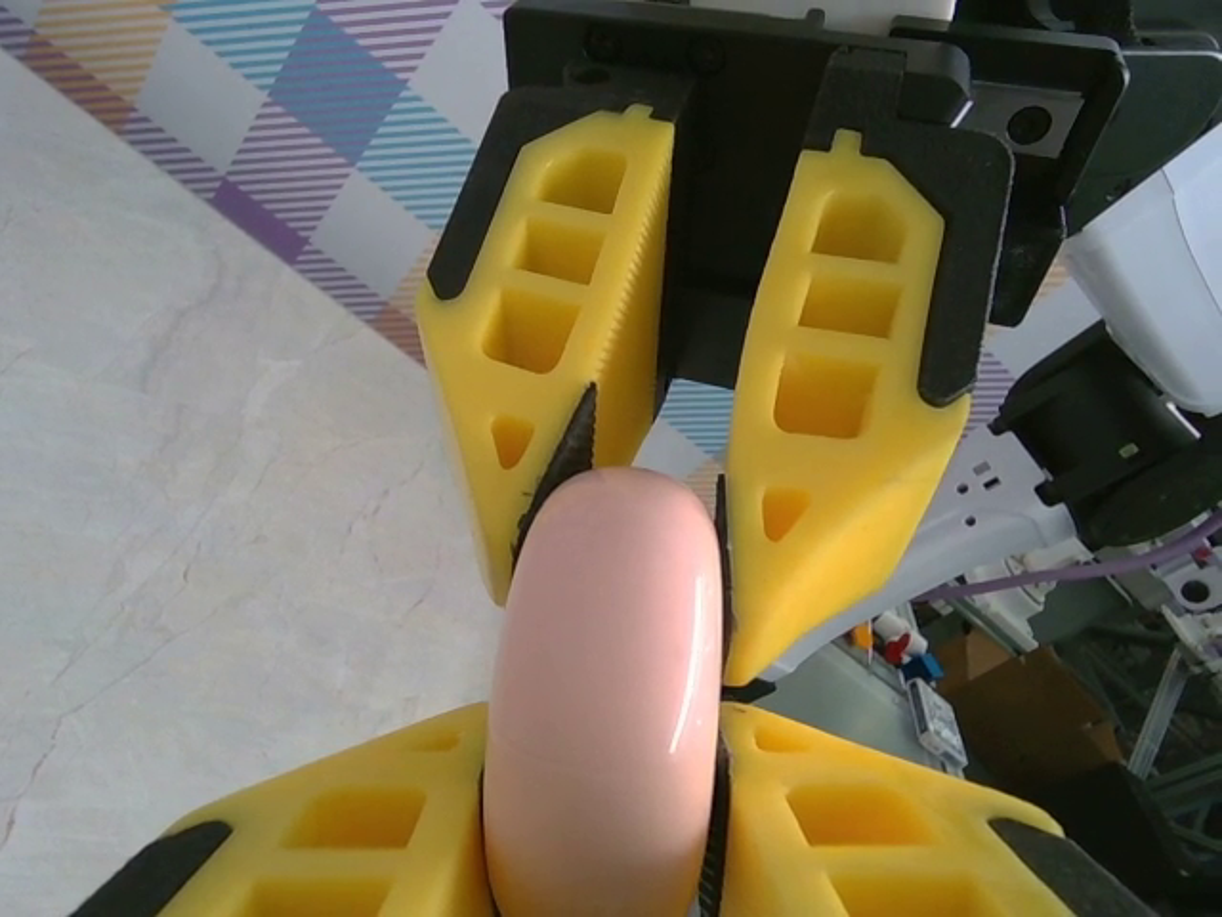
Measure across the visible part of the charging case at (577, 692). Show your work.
Physical size ≈ 1.9 cm
Edges: (492, 688), (719, 699)
Size in pixels = sqrt((719 - 492)^2 + (699 - 688)^2) = 227 px
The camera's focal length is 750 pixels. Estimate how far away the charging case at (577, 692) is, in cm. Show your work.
Distance from the camera = focal length * physical size / size in pixels = 750 * 1.9 / 227 = 6.3 cm
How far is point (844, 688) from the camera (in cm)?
83.6
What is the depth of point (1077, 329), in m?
0.67
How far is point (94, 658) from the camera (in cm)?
35.4
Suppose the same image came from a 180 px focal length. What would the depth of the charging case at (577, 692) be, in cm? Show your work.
Distance from the camera = focal length * physical size / size in pixels = 180 * 1.9 / 227 = 1.5 cm
